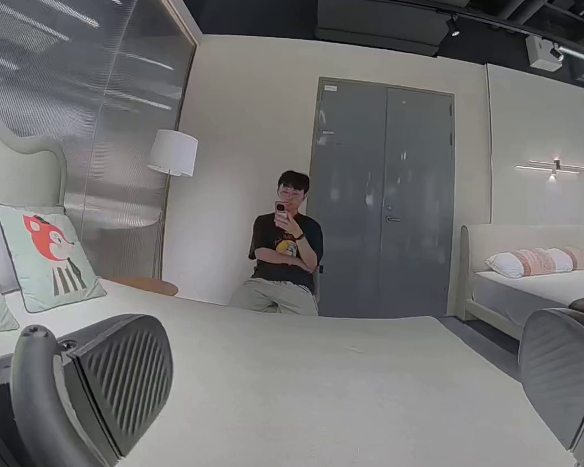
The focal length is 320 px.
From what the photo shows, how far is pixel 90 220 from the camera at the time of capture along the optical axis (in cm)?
186.4

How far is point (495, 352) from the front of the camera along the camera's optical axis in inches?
75.64

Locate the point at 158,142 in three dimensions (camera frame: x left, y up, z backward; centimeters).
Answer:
(101.0, 62.0, -217.3)

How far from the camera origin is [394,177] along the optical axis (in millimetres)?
2860

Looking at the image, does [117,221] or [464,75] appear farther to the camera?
[464,75]

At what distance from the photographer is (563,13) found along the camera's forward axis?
222.0cm

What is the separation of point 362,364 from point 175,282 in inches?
97.29

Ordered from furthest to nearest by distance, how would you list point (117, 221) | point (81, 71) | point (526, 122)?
point (526, 122), point (117, 221), point (81, 71)

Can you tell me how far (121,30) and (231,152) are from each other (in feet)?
4.931

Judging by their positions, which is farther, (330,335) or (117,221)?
(117,221)

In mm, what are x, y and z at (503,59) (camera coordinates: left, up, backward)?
(-2454, 1962, -2687)

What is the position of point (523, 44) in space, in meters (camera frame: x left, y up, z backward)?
(-2.842, 2.253, -2.641)

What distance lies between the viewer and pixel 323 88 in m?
2.861

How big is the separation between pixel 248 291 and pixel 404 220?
1.792 metres

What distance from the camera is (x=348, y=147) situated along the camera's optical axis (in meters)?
2.874

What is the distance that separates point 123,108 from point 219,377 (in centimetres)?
206.4

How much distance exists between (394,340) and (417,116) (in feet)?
8.111

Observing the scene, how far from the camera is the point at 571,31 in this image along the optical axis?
239.5 cm

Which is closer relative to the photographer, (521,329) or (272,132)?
(521,329)

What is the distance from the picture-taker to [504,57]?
105.63 inches

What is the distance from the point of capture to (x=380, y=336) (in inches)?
44.62

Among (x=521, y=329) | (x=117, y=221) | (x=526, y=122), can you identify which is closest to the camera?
(x=521, y=329)

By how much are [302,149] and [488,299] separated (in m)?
2.159
